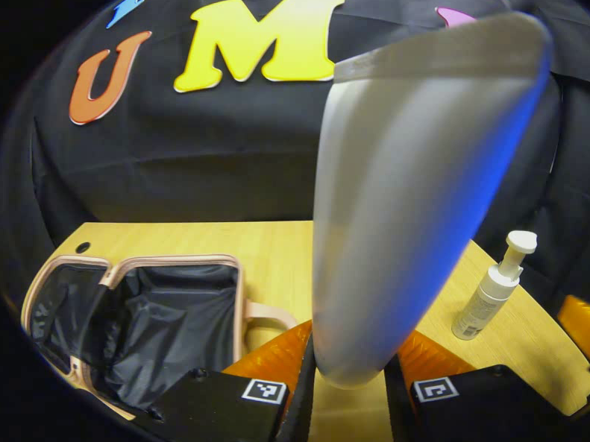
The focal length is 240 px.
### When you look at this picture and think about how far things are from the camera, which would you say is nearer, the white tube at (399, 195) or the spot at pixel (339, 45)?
white tube at (399, 195)

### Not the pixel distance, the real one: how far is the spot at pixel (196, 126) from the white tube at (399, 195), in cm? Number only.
50.7

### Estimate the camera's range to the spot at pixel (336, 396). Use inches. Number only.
7.1

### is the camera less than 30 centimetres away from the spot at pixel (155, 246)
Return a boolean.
False

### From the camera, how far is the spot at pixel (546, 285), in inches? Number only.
16.0

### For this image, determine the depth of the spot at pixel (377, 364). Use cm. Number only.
8.3

